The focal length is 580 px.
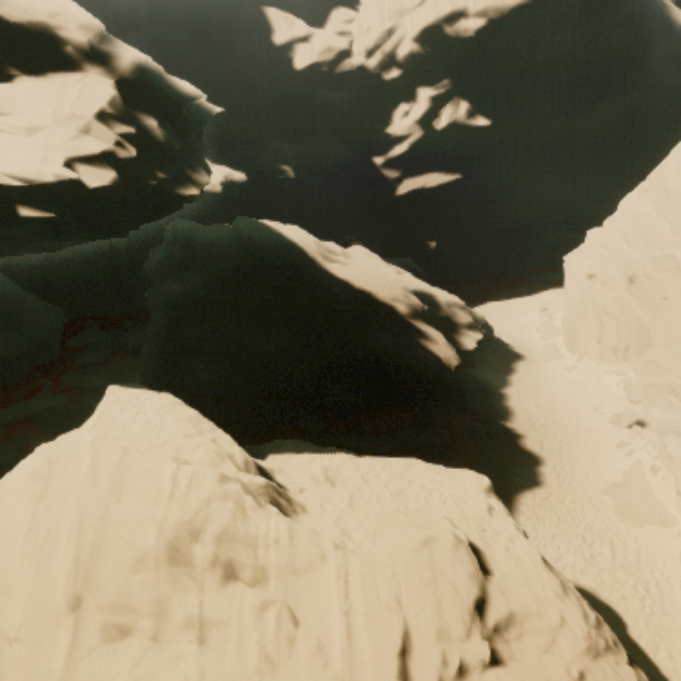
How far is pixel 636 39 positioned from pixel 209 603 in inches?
2874

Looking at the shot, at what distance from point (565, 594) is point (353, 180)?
52.1m

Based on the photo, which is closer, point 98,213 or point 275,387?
point 98,213

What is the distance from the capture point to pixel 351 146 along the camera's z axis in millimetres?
61551

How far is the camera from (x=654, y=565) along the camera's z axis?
69.0 feet

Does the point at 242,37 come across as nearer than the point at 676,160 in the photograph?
No

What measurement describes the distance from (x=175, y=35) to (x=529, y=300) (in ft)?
147

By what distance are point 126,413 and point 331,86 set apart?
2073 inches

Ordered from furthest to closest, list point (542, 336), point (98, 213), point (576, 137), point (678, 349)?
point (576, 137) → point (542, 336) → point (678, 349) → point (98, 213)

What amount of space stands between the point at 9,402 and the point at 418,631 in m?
30.3

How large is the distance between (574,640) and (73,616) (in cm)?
1024

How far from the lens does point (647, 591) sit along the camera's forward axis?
2010 cm

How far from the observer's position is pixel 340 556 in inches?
501

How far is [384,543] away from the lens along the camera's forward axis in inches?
514

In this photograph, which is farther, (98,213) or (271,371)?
(271,371)

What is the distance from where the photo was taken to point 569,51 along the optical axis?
61845mm

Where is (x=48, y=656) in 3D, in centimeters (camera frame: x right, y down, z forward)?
(-499, 549, 1063)

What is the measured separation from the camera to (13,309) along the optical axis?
37563mm

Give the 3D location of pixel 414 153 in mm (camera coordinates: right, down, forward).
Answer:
(8377, -20207, 62508)

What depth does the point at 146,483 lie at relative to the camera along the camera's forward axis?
1319 centimetres

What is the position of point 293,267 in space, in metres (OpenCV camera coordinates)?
(-2.42, -4.01, 32.73)

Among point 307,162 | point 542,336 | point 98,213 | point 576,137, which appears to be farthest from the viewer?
point 576,137

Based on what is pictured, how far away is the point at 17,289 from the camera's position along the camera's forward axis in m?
39.0
